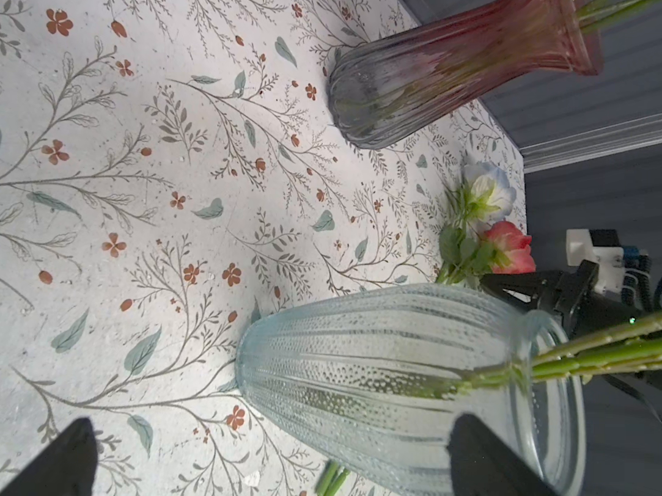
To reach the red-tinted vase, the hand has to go right.
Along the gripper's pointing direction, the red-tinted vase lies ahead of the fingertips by 32 centimetres.
